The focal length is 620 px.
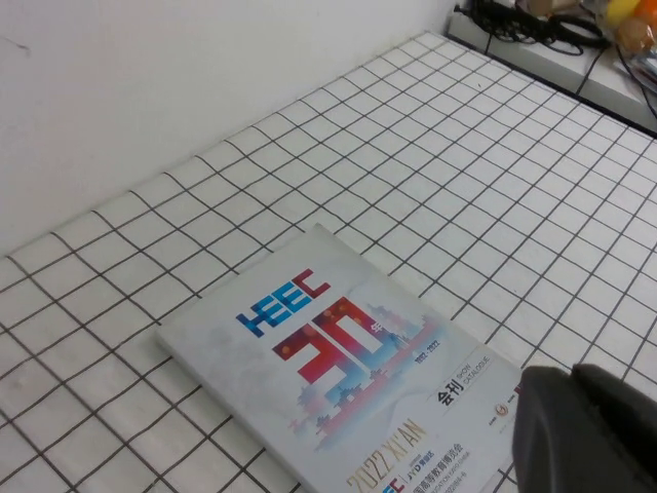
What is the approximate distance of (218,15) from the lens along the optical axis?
645mm

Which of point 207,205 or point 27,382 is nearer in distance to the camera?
point 27,382

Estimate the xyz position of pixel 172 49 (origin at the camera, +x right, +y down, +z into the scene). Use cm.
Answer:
(-15.0, -20.4, 62.0)

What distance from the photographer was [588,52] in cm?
111.2

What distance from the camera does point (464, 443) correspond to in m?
0.52

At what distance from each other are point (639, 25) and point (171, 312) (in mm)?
937

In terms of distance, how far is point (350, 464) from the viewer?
1.600 feet

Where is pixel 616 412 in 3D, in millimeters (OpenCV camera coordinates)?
(43, 23, 92)

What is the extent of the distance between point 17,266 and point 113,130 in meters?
0.16

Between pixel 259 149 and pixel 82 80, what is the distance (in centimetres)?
26.0

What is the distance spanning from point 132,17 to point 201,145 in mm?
201

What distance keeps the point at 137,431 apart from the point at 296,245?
0.25 metres

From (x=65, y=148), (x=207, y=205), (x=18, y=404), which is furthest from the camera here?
(x=207, y=205)

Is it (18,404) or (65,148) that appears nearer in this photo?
(18,404)

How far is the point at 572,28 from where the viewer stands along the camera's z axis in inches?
44.78

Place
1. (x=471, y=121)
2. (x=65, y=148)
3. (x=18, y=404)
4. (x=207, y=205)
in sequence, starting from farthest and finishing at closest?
(x=471, y=121) > (x=207, y=205) > (x=65, y=148) > (x=18, y=404)

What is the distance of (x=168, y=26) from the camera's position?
23.57 inches

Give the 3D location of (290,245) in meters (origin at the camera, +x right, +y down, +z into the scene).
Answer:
(-0.036, -0.009, 0.652)

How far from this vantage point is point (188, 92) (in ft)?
2.21

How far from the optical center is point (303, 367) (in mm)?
543

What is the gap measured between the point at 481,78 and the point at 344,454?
716 millimetres

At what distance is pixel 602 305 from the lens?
2.206 feet

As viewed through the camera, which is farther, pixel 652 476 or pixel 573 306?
pixel 573 306
